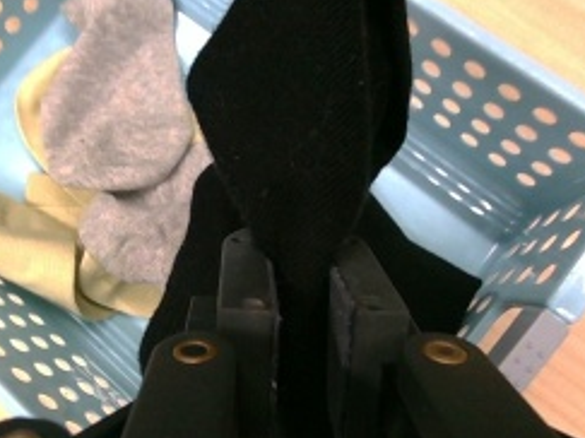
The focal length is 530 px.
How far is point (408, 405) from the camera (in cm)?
6.8
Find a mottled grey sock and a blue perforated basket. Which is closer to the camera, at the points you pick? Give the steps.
Mottled grey sock: at (116, 111), depth ≈ 26.6 cm
Blue perforated basket: at (521, 186), depth ≈ 23.5 cm
Depths: 23.5 < 26.6
Closer to the camera: blue perforated basket
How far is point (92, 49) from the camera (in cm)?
26.0
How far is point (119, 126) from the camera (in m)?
0.258
